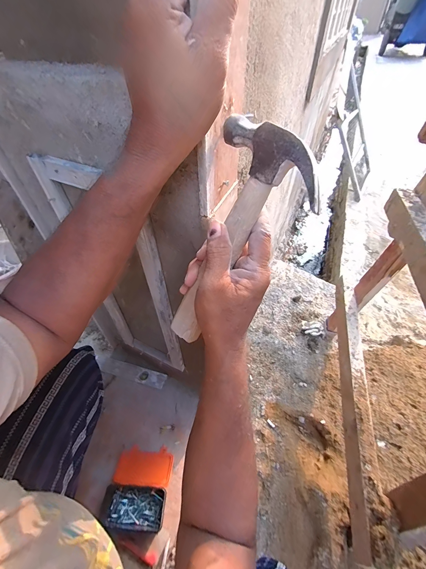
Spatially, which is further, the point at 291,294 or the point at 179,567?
the point at 291,294

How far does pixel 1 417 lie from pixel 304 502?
67.3 cm

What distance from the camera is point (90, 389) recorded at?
0.524m

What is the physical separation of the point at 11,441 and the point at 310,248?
2.092 meters

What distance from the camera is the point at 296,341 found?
1.002 metres

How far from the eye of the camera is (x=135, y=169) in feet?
0.681

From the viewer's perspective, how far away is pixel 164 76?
173 mm

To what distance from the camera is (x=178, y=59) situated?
169 mm

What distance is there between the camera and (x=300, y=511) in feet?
1.953

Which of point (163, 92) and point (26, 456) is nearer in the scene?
point (163, 92)

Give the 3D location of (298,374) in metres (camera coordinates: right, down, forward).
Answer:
(0.302, 0.315, 0.902)

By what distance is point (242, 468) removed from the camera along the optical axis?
291mm

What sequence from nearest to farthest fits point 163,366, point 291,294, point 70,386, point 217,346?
point 217,346 < point 70,386 < point 163,366 < point 291,294

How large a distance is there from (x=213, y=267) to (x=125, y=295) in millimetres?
390

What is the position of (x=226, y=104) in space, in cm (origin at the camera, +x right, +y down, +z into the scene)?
(1.3, -17.6, 25.2)

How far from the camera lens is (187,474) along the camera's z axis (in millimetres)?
314

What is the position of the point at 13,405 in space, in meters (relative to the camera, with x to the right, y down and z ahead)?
(-0.182, 0.110, 0.234)

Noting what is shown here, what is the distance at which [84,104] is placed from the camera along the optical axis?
288mm

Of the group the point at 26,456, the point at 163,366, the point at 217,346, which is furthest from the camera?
the point at 163,366

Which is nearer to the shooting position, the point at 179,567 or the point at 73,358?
the point at 179,567

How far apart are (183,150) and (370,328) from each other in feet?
3.998

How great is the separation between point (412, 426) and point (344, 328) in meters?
0.284

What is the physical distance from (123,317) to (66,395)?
0.218 m
